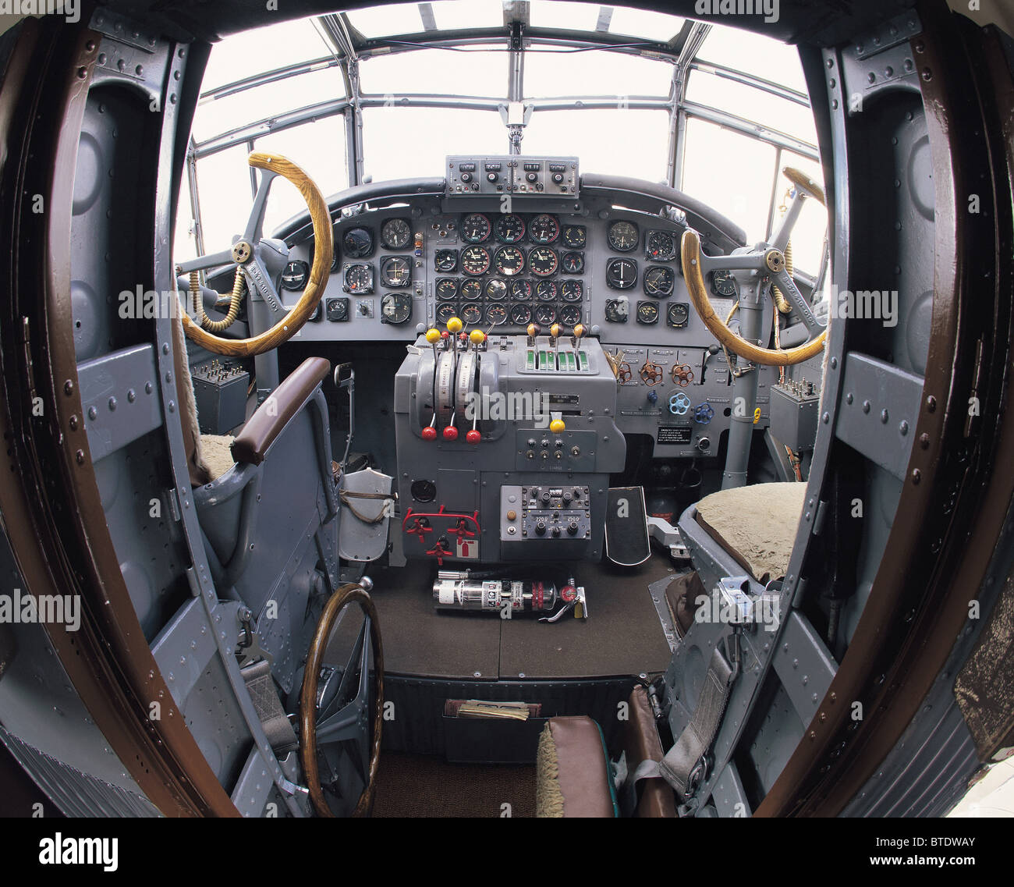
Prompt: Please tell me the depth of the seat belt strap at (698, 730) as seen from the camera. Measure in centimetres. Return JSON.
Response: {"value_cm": 128.8}

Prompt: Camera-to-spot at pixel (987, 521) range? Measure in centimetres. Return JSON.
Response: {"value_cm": 75.7}

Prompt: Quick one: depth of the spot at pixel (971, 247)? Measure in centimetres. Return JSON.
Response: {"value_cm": 75.9}

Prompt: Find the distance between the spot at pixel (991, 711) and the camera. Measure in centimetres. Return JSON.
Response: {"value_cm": 75.7}

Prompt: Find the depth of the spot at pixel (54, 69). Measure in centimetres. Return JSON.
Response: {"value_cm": 80.3}

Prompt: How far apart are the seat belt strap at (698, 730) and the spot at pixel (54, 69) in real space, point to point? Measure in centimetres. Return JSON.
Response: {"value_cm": 132.6}

